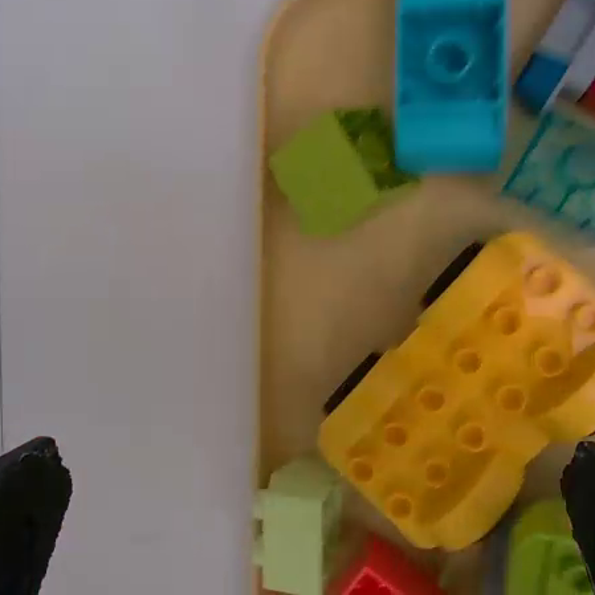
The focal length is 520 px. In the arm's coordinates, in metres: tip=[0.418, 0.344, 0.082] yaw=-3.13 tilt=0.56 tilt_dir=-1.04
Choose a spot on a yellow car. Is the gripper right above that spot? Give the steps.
Yellow car: pixel (472, 383)
Going straight down, the gripper lands at: (379, 396)
Gap right in the image ≈ 0.028 m
Gap up in the image ≈ 0.004 m
Image right, in the arm's axes = (cos(yaw), sin(yaw)) = (cos(-3.13), sin(-3.13)) = (-1.000, -0.012)
Image up, in the arm's axes = (-sin(yaw), cos(yaw)) = (0.012, -1.000)
Move = gap right × image right + gap up × image up = 0.028 × (-1.000, -0.012) + 0.004 × (0.012, -1.000) = (-0.028, -0.004) m
New position = tip + move = (0.418, 0.344) + (-0.028, -0.004) = (0.390, 0.340) m
Length of the move = √((-0.028)² + (-0.004)²) = 0.028 m
Lined up (within 0.02 m)? 0.028 ≥ 0.02, so no
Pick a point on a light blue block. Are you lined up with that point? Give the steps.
Light blue block: pixel (451, 72)
Going straight down, the gripper lands at: (379, 396)
Gap right in the image ≈ 0.023 m
Gap up in the image ≈ 0.101 m
Image right, in the arm's axes = (cos(yaw), sin(yaw)) = (cos(-3.13), sin(-3.13)) = (-1.000, -0.012)
Image up, in the arm's axes = (-sin(yaw), cos(yaw)) = (0.012, -1.000)
Move = gap right × image right + gap up × image up = 0.023 × (-1.000, -0.012) + 0.101 × (0.012, -1.000) = (-0.022, -0.101) m
New position = tip + move = (0.418, 0.344) + (-0.022, -0.101) = (0.396, 0.243) m
Length of the move = √((-0.022)² + (-0.101)²) = 0.103 m
Lined up (within 0.02 m)? 0.103 ≥ 0.02, so no
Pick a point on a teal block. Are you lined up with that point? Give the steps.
Teal block: pixel (578, 170)
Going straight down, the gripper lands at: (379, 396)
Gap right in the image ≈ 0.059 m
Gap up in the image ≈ 0.068 m
Image right, in the arm's axes = (cos(yaw), sin(yaw)) = (cos(-3.13), sin(-3.13)) = (-1.000, -0.012)
Image up, in the arm's axes = (-sin(yaw), cos(yaw)) = (0.012, -1.000)
Move = gap right × image right + gap up × image up = 0.059 × (-1.000, -0.012) + 0.068 × (0.012, -1.000) = (-0.058, -0.069) m
New position = tip + move = (0.418, 0.344) + (-0.058, -0.069) = (0.360, 0.275) m
Length of the move = √((-0.058)² + (-0.069)²) = 0.090 m
Lined up (within 0.02 m)? 0.090 ≥ 0.02, so no
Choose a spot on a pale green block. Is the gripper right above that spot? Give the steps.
Pale green block: pixel (296, 529)
Going straight down, the gripper lands at: (379, 396)
Gap right in the image ≈ -0.029 m
Gap up in the image ≈ -0.045 m
Image right, in the arm's axes = (cos(yaw), sin(yaw)) = (cos(-3.13), sin(-3.13)) = (-1.000, -0.012)
Image up, in the arm's axes = (-sin(yaw), cos(yaw)) = (0.012, -1.000)
Move = gap right × image right + gap up × image up = -0.029 × (-1.000, -0.012) + (-0.045) × (0.012, -1.000) = (0.028, 0.045) m
New position = tip + move = (0.418, 0.344) + (0.028, 0.045) = (0.446, 0.389) m
Length of the move = √(0.028² + 0.045²) = 0.053 m
Lined up (within 0.02 m)? 0.053 ≥ 0.02, so no
